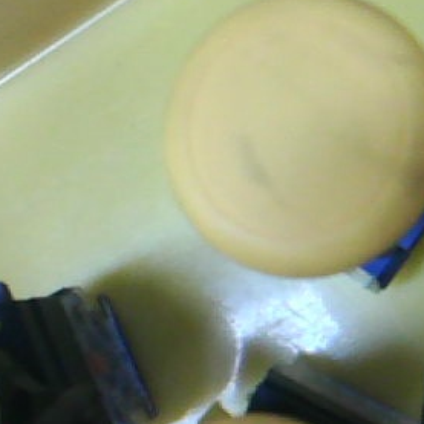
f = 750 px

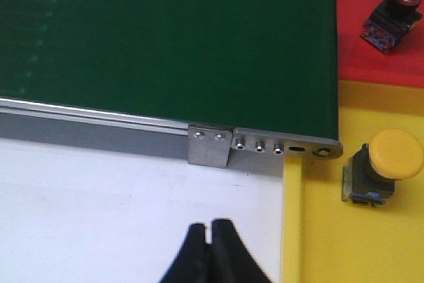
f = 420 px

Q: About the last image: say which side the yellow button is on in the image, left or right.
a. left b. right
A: b
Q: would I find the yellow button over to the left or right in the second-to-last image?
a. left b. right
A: b
